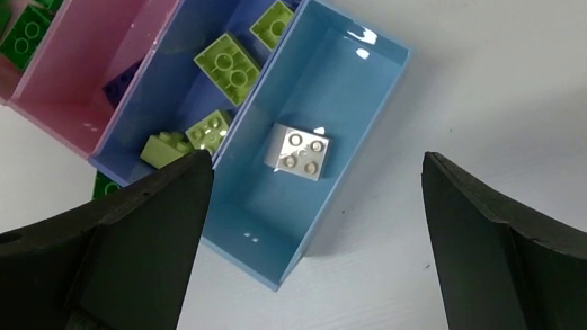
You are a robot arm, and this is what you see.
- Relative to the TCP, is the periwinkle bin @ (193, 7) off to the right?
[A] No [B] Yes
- [A] No
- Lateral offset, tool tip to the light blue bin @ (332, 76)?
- right by 0.005 meters
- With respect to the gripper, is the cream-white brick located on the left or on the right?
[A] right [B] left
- [B] left
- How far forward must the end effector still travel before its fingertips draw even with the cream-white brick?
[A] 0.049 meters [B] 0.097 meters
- [B] 0.097 meters
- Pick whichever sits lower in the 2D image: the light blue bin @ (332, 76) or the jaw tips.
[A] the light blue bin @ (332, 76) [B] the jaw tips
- [B] the jaw tips
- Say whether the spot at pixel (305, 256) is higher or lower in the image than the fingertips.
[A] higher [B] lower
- [B] lower
